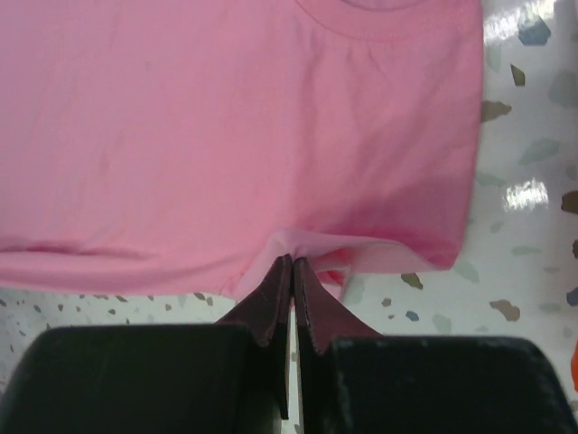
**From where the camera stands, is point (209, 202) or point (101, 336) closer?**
Looks like point (101, 336).

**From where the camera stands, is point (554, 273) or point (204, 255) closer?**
Looks like point (554, 273).

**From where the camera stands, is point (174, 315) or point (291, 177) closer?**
Looks like point (291, 177).

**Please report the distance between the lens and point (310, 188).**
Point (310, 188) sits about 257 mm away.

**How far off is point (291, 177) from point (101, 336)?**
Somewhere around 233 mm.

